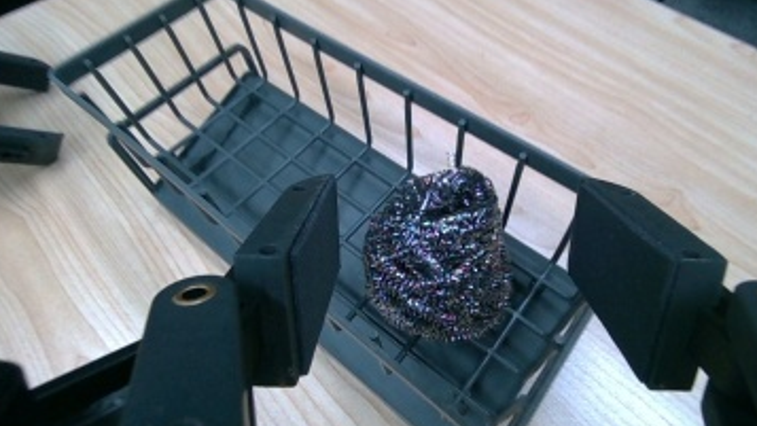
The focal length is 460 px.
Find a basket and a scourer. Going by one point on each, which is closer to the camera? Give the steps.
Basket: pixel (287, 143), depth ≈ 26.1 cm
Scourer: pixel (437, 255), depth ≈ 15.0 cm
Compare the depths: 15.0 < 26.1
Answer: scourer
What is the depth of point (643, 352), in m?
0.077
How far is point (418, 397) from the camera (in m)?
0.199
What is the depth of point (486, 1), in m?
0.382
